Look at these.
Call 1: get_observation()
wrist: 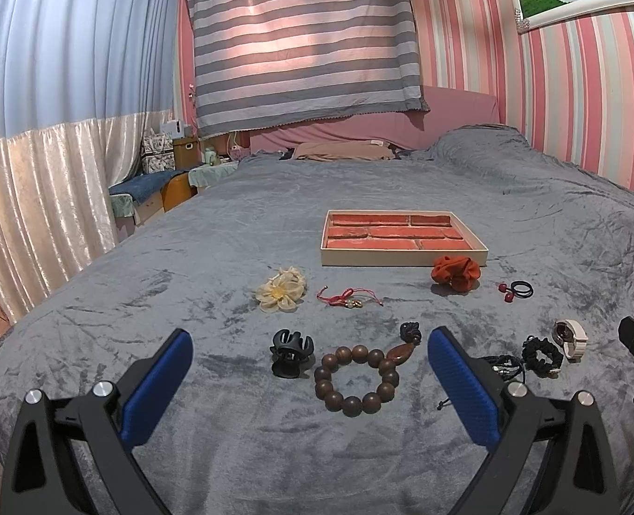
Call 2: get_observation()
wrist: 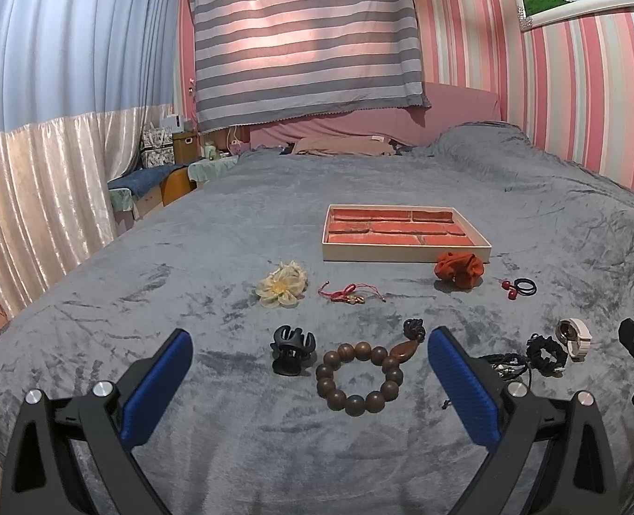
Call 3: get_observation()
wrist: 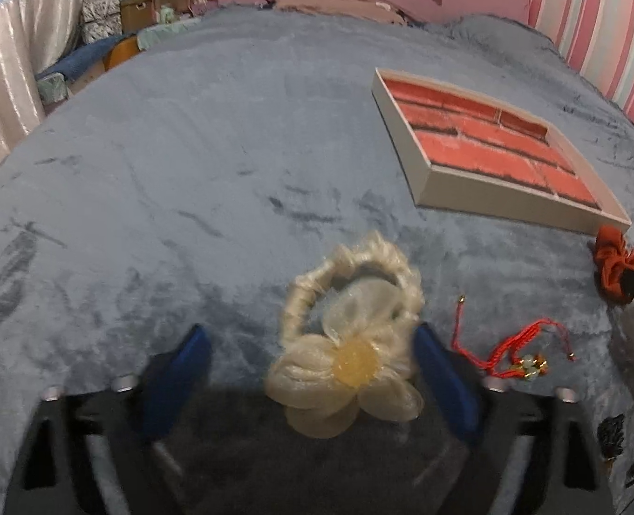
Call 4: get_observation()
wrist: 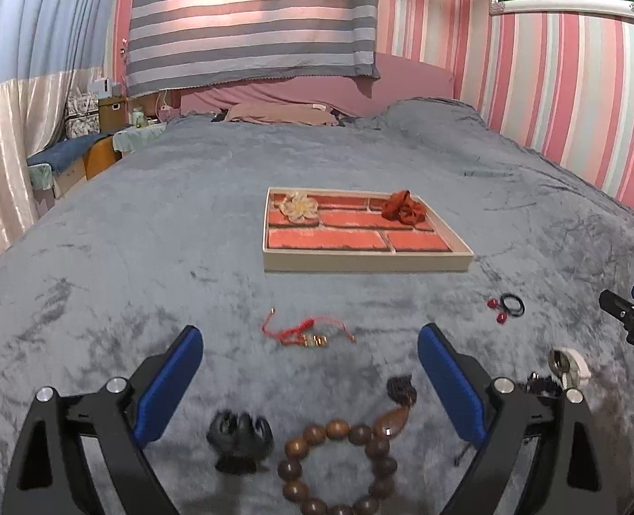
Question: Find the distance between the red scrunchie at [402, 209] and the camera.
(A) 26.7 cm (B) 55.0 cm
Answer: (B) 55.0 cm

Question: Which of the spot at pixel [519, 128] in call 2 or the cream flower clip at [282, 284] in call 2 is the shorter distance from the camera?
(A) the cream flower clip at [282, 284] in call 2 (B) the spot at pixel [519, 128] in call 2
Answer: (A) the cream flower clip at [282, 284] in call 2

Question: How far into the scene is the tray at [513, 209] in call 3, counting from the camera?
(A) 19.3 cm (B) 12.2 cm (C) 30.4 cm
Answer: (A) 19.3 cm

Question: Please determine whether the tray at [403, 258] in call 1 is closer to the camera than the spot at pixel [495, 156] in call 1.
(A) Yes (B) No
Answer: (A) Yes

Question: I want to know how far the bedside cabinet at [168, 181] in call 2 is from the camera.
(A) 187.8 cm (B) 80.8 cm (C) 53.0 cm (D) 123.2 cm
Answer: (A) 187.8 cm

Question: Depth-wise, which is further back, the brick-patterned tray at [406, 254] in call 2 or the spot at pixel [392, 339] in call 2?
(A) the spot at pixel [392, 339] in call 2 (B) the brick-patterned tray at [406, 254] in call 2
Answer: (B) the brick-patterned tray at [406, 254] in call 2

